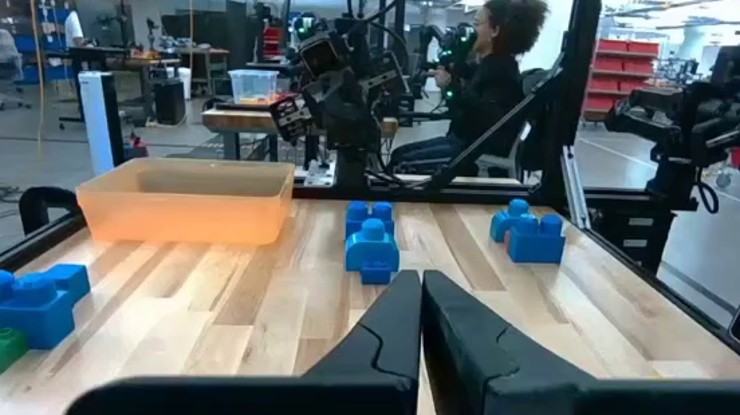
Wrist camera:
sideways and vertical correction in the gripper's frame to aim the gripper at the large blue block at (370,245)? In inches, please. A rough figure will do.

1 inch left, 6 inches down.

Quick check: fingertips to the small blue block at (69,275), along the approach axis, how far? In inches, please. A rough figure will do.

Approx. 10 inches.

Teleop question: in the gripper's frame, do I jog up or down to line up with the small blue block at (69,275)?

Move down.

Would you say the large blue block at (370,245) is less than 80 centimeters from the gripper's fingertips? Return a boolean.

True

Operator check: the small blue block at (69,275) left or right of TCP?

Left.

